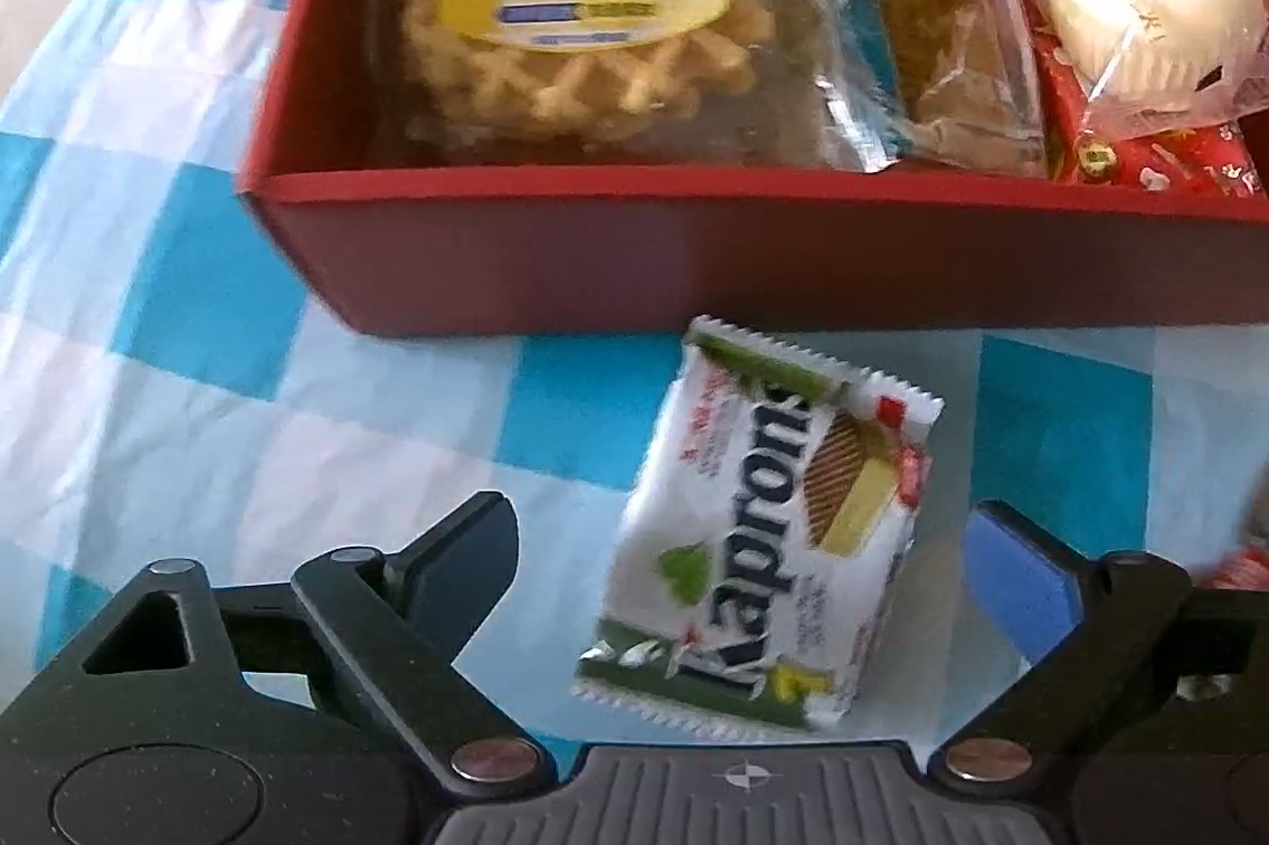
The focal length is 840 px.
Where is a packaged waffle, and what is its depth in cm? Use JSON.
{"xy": [769, 515], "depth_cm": 16.5}
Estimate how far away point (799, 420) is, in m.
0.174
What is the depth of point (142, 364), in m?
0.169
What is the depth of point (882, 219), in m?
0.144
